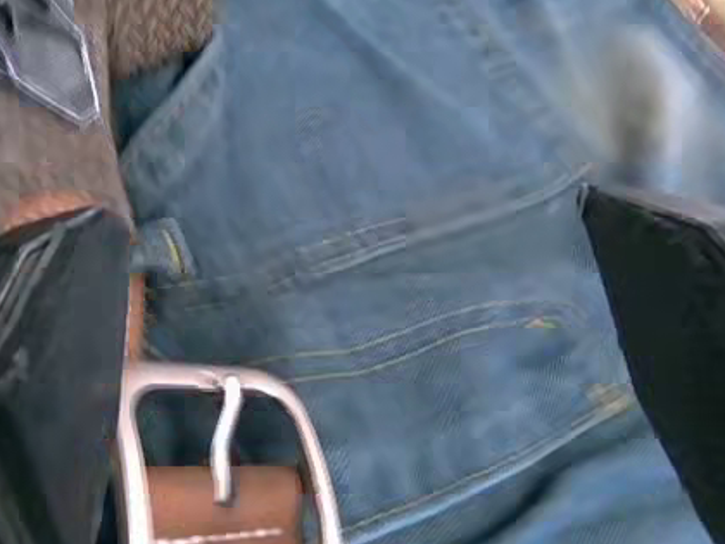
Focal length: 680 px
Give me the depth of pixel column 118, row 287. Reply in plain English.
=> Pixel column 118, row 287 is at a depth of 0.094 m.
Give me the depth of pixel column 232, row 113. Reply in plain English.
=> Pixel column 232, row 113 is at a depth of 0.239 m.
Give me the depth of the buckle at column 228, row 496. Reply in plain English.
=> The buckle at column 228, row 496 is at a depth of 0.131 m.
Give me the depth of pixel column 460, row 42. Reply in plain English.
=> Pixel column 460, row 42 is at a depth of 0.374 m.
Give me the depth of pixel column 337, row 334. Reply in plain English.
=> Pixel column 337, row 334 is at a depth of 0.214 m.
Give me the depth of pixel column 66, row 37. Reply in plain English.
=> Pixel column 66, row 37 is at a depth of 0.152 m.
